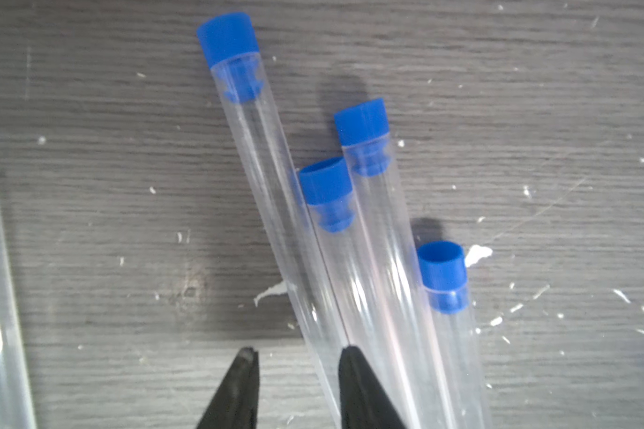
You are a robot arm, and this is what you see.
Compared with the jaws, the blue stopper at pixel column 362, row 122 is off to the right.
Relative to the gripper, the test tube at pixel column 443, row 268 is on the right.
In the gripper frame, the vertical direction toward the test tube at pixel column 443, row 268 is up.
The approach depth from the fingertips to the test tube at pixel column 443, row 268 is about 0.02 meters.
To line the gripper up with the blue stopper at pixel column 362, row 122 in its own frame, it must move 0.06 meters up.
